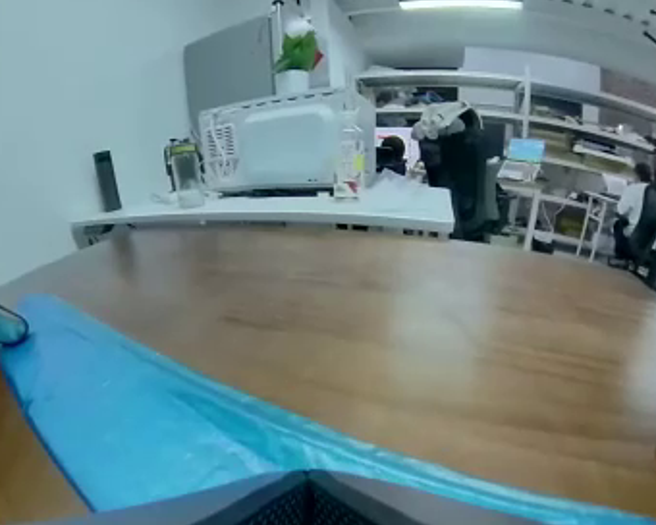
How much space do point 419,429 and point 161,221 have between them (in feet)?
2.411

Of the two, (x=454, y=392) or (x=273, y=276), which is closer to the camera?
(x=454, y=392)

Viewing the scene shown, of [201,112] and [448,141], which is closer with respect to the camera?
[201,112]

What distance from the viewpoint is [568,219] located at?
8.998 ft

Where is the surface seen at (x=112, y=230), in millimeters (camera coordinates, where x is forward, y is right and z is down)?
(804, -679, -129)

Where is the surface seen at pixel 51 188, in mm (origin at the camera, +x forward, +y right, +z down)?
(777, -944, -311)

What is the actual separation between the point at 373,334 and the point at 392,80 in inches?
149.76

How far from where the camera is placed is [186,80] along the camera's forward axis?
126.2cm

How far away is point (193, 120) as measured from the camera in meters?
1.326

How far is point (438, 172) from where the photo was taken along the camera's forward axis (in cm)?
188.1

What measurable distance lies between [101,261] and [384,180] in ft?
1.742

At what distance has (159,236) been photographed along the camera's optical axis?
0.544 meters

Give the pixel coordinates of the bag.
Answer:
(159, 419)

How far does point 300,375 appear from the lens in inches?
6.51

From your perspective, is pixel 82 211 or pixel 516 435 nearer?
pixel 516 435

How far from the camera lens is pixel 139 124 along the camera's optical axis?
1.089 metres

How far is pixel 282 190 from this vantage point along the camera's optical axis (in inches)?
30.92

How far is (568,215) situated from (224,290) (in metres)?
3.696
